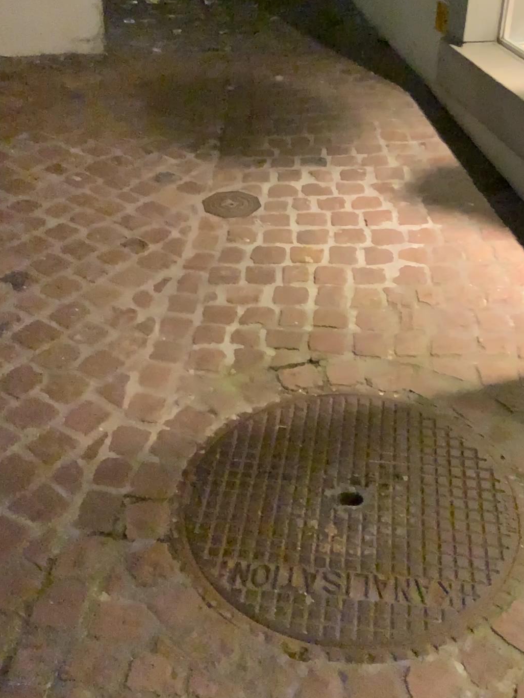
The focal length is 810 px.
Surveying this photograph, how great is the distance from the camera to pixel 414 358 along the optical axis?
207 centimetres

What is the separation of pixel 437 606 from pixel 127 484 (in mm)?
685

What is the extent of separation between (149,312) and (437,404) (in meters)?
0.82

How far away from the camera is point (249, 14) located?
4.58 m

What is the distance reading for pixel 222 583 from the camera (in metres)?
1.54

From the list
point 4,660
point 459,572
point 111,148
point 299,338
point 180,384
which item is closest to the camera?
point 4,660

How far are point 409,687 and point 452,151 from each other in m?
2.17

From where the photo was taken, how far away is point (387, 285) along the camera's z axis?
2.33 m

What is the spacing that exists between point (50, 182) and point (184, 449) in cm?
134

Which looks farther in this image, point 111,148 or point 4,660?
point 111,148

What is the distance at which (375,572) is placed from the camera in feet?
5.10

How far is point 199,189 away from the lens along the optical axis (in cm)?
280

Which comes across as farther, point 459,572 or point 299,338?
point 299,338

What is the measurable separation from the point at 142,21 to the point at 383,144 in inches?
77.6

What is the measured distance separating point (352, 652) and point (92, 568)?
0.52 m

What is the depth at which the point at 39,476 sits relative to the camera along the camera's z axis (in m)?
1.75

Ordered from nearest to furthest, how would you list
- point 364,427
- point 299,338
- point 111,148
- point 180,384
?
point 364,427 < point 180,384 < point 299,338 < point 111,148

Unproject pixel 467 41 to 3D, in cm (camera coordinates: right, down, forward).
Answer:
(79, -119, 310)

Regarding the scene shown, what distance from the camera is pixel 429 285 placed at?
2325mm

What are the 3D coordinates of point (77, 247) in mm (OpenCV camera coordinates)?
(-557, -307, 2470)

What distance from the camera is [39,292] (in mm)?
2272

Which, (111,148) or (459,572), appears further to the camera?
(111,148)

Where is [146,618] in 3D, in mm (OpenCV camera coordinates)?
(-208, 484, 1482)
